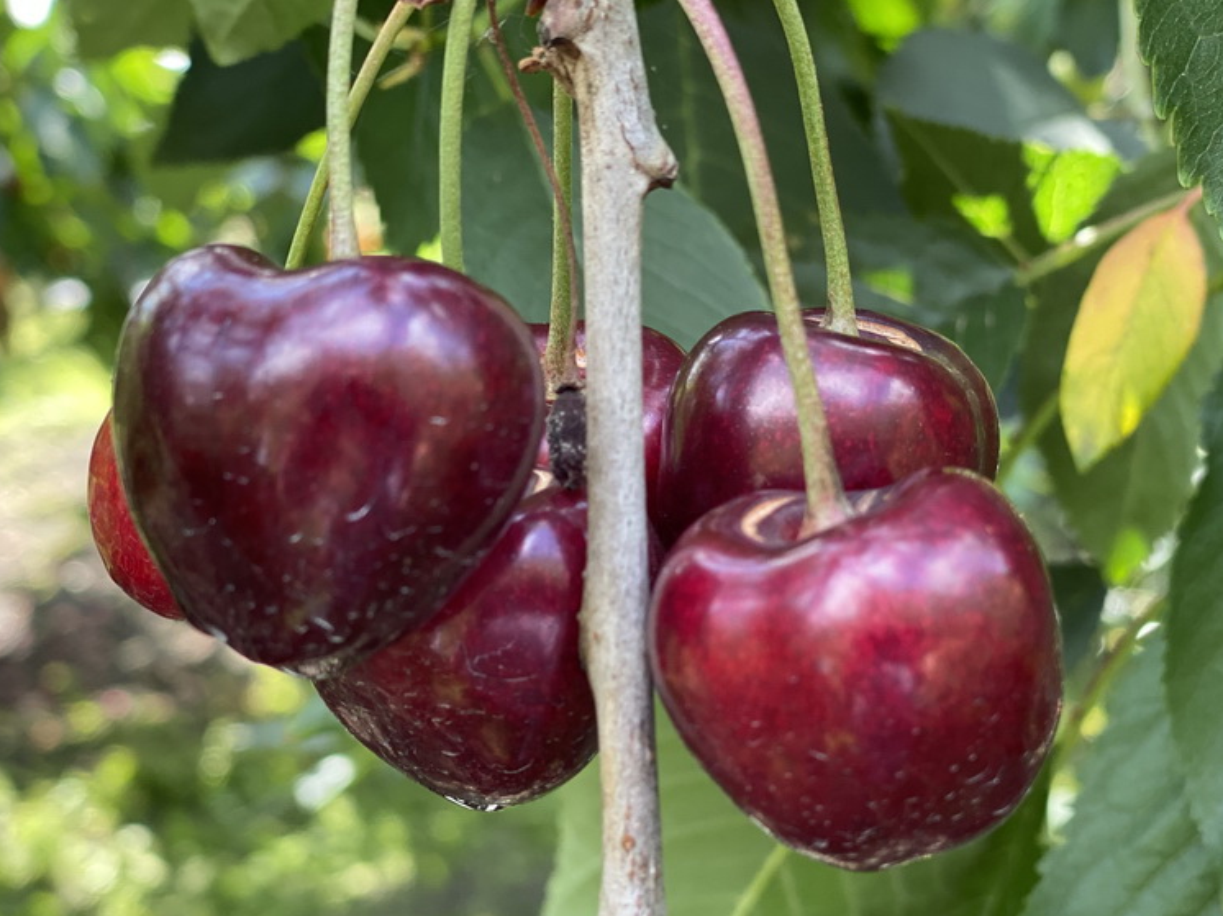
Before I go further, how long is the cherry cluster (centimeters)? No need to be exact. 6cm.
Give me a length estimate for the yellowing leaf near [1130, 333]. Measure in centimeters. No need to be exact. 3cm.
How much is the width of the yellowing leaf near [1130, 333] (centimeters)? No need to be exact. 1cm.
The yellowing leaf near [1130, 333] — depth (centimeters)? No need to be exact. 22cm.
